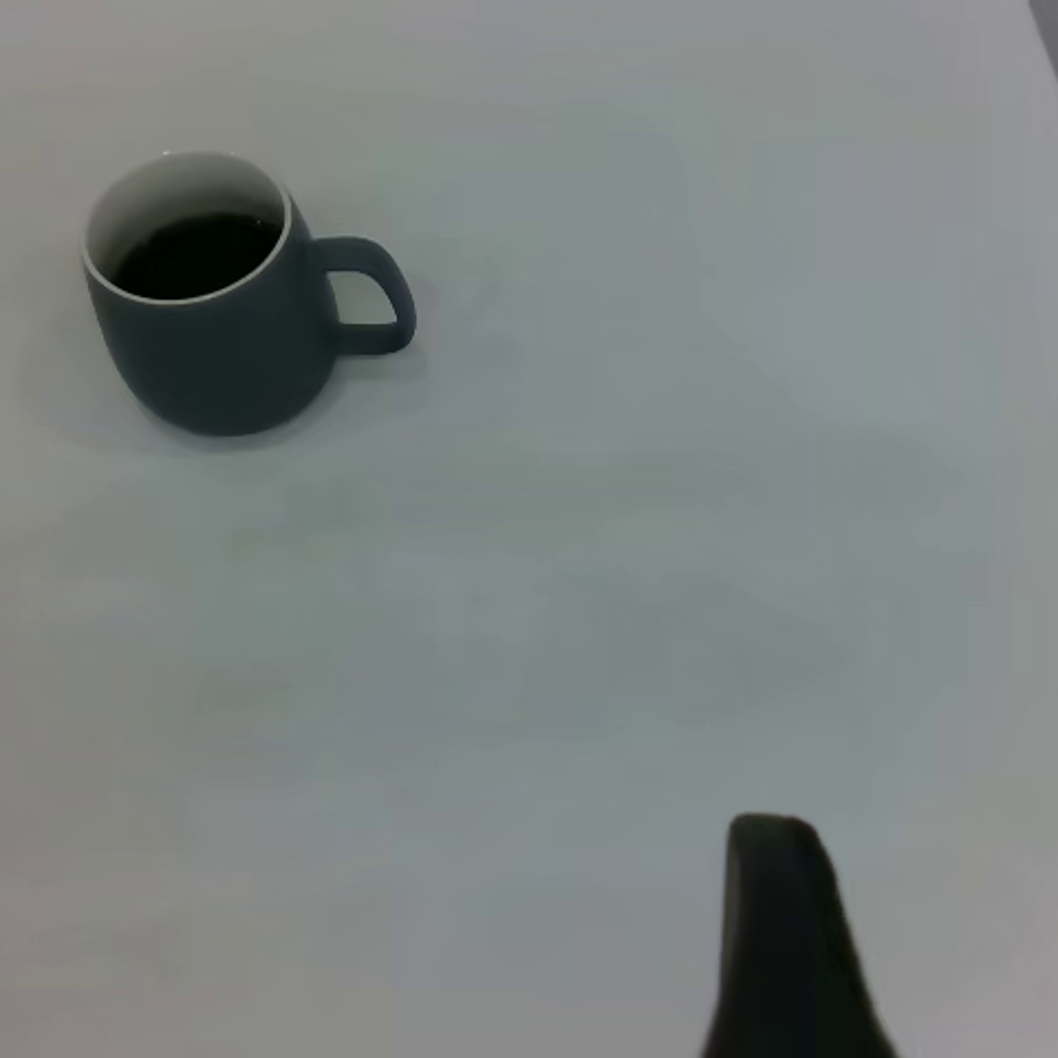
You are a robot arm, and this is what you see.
Q1. What would you say the width of the cup at pixel (228,362) is?
A1. 97 mm.

Q2. What's the z-distance of the coffee at pixel (197,254) from the camera?
A2. 585 mm.

Q3. What's the range from the camera to the handle at pixel (340,254)?
A3. 570 mm.

Q4. What's the camera depth reading for the cup at pixel (228,362)?
A4. 544 mm.

